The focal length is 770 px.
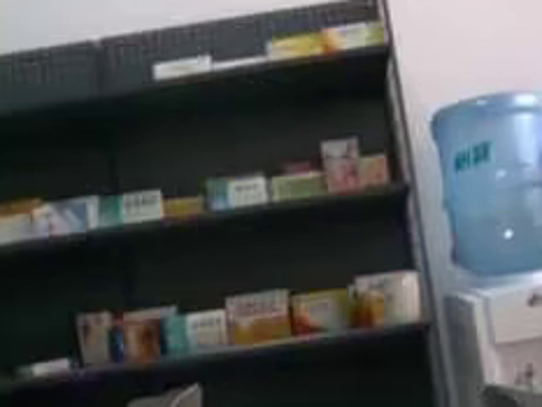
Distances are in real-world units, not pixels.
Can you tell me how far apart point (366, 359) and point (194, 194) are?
592 millimetres

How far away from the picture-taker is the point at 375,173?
182.1 centimetres

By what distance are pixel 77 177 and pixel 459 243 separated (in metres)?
0.964

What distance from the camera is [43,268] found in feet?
6.435

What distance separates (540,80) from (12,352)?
1.503 m

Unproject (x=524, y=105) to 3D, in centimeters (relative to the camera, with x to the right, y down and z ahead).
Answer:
(54.2, -20.7, 161.5)

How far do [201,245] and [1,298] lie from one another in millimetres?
526

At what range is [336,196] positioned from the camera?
171.8 centimetres

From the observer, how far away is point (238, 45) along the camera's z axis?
1.942 m

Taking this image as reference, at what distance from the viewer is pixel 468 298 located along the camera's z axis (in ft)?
5.111

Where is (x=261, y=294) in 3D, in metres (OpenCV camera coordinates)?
(-0.019, 0.218, 1.841)

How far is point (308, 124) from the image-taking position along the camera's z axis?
1.934 metres

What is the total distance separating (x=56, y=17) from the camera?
2019mm

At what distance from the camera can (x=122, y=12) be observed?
2007 millimetres

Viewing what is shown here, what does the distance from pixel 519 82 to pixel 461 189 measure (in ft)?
1.480

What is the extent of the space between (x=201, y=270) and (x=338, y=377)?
43.0cm

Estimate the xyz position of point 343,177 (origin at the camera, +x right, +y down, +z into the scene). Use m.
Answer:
(0.170, -0.058, 1.777)

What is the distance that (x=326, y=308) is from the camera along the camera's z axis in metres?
1.829
